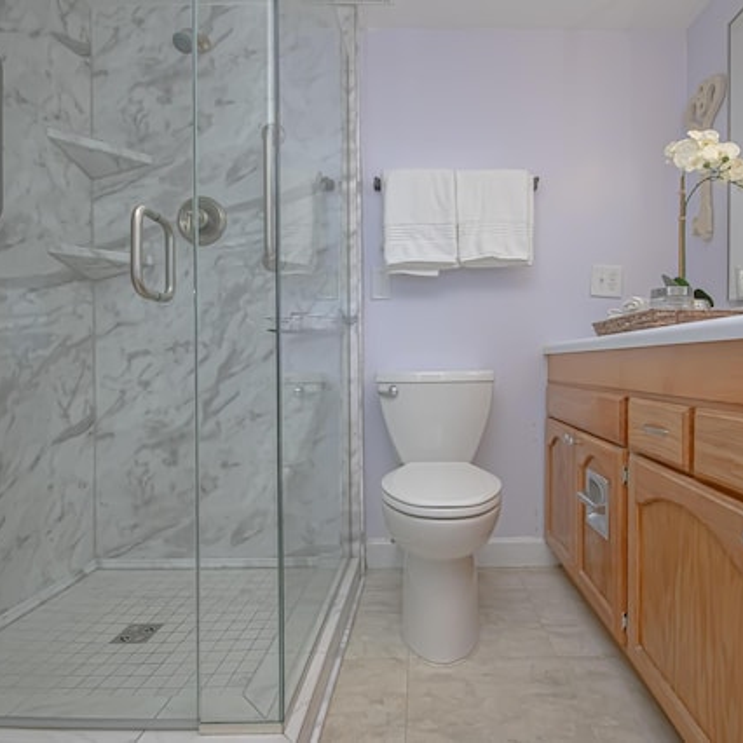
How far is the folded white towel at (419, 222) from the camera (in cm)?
172.1
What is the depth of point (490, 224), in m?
1.72
